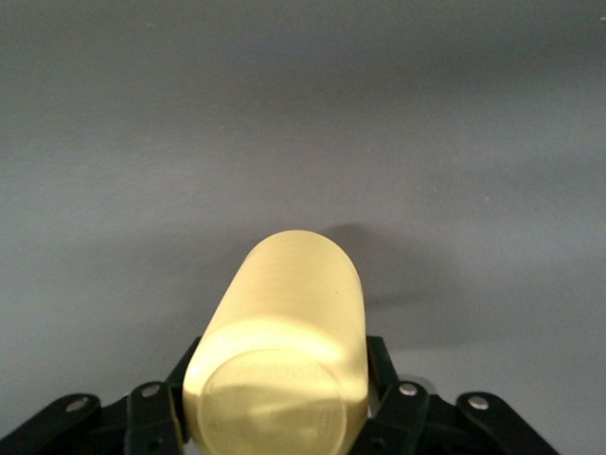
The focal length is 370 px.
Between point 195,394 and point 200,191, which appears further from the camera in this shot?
point 200,191

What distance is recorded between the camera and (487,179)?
0.713ft

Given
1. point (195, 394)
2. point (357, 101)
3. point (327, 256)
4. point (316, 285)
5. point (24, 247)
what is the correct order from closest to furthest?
point (195, 394)
point (316, 285)
point (327, 256)
point (357, 101)
point (24, 247)

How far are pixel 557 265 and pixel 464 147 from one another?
0.308 feet

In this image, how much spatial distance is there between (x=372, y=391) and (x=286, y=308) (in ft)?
0.146

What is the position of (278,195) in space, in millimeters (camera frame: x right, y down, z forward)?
(-16, -20, 226)

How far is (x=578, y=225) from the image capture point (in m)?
0.219

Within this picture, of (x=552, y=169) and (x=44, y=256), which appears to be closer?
(x=552, y=169)

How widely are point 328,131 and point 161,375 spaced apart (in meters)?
0.198

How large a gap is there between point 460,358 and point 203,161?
8.15 inches

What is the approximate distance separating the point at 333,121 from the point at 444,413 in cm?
16.3

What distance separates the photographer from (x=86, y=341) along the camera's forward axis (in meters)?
0.251

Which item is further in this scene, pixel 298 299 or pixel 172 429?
pixel 298 299

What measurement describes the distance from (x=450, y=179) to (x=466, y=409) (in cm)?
14.8

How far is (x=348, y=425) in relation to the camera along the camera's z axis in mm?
114

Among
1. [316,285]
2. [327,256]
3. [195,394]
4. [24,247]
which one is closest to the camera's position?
[195,394]

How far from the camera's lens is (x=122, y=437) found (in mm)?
102

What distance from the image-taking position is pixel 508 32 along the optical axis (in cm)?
20.3

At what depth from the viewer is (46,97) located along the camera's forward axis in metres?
0.224

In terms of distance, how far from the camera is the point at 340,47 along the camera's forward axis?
210 millimetres

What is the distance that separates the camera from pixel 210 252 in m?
0.235

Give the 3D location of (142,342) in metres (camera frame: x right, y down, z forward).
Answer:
(-0.111, 0.078, 0.248)

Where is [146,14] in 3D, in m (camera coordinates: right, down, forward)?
(-0.093, -0.126, 0.213)
